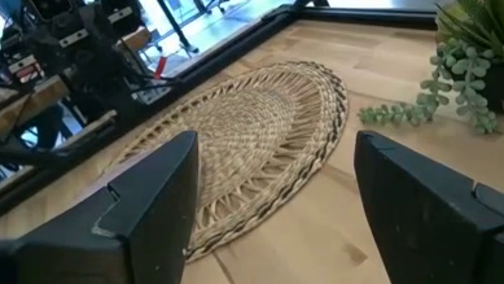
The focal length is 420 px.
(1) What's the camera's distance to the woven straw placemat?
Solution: 19.5 inches
